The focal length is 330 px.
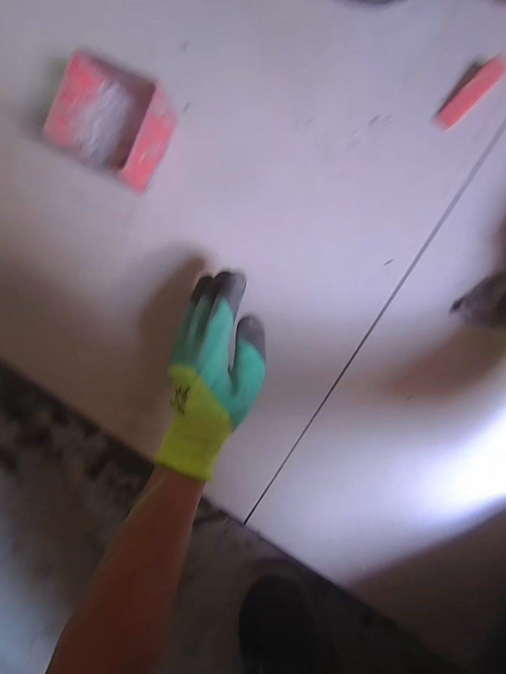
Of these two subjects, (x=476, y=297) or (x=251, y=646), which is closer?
(x=476, y=297)

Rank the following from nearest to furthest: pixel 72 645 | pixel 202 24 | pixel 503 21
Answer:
pixel 72 645, pixel 503 21, pixel 202 24

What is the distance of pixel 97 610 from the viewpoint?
0.265 meters

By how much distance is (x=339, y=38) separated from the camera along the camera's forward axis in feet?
1.138

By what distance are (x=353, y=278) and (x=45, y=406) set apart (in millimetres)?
433

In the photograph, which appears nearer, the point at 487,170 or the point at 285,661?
the point at 487,170

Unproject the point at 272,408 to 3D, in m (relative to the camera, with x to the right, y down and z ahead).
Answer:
(0.023, 0.087, 0.406)

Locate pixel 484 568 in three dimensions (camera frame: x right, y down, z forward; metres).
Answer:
(0.237, 0.237, 0.341)

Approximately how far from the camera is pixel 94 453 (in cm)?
46.2

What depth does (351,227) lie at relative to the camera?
0.368 metres

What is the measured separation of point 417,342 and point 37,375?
45.9 centimetres

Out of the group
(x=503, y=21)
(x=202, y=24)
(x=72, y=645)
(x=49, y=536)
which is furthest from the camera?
(x=49, y=536)

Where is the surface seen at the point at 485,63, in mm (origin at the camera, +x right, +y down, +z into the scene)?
(229, -269, 328)

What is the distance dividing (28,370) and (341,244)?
41.2 centimetres

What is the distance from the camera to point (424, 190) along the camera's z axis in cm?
35.3

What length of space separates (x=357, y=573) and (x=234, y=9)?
653 millimetres

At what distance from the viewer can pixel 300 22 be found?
1.159 ft

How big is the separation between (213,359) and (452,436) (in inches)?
11.67

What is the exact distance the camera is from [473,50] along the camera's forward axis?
334mm

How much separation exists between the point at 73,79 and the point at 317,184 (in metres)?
0.274

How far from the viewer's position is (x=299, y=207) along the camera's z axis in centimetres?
37.9

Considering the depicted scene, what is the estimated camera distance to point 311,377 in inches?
15.64
